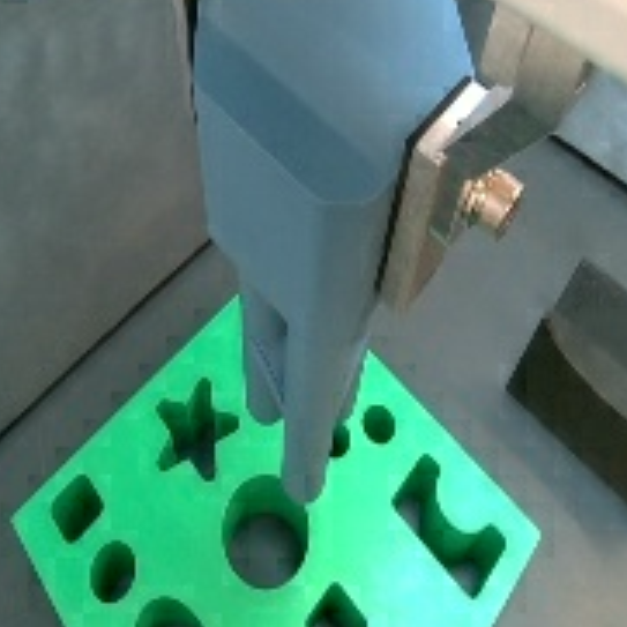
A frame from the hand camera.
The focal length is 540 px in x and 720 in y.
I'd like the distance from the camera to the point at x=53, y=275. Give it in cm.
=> Approx. 39.4 cm.
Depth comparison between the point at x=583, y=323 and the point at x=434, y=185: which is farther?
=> The point at x=583, y=323.
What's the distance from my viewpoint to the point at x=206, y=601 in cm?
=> Approx. 30.9 cm.
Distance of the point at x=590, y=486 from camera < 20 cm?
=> No.
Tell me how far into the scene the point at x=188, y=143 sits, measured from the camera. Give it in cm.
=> Approx. 45.7 cm.
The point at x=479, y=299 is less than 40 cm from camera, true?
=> No.
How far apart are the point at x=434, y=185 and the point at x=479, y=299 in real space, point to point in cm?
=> Approx. 38.3 cm.
